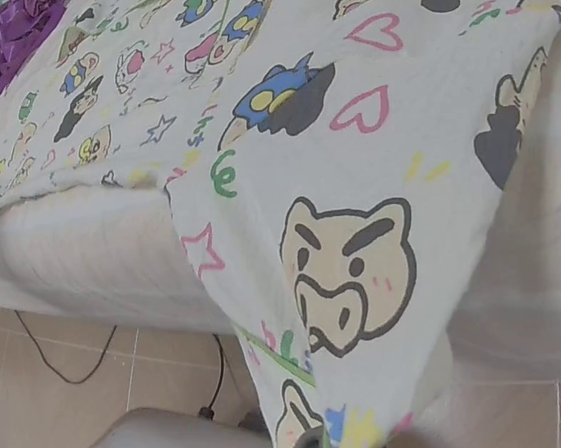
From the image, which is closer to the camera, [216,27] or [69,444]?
[216,27]

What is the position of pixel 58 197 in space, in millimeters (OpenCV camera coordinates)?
(-173, -21, 269)

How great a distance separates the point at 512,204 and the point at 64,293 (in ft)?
1.25

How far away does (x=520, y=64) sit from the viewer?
8.8cm

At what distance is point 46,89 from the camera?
40.2 centimetres

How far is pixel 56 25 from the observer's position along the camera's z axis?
587 millimetres

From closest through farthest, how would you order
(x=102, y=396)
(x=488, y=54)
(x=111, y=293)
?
(x=488, y=54)
(x=111, y=293)
(x=102, y=396)

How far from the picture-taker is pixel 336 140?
0.364ft

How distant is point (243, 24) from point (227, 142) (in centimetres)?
11.1

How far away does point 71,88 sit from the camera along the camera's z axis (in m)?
0.34

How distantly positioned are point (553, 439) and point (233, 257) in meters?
0.48

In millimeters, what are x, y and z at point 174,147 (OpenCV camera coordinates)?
(-55, -40, 190)

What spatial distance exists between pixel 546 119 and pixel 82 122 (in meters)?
0.31

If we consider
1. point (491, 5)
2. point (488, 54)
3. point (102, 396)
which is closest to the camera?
point (488, 54)

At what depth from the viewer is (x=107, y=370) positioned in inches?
32.34

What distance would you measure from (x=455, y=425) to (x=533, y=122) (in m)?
0.45

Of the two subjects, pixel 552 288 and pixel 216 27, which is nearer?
pixel 552 288

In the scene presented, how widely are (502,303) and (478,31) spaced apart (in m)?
0.10

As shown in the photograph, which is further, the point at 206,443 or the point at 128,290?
the point at 206,443

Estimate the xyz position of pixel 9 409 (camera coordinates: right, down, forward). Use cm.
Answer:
(-92.8, 60.3, 102.1)

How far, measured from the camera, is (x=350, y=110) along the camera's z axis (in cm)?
11.2

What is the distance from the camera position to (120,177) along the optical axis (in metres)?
0.22

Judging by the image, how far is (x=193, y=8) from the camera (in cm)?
25.8
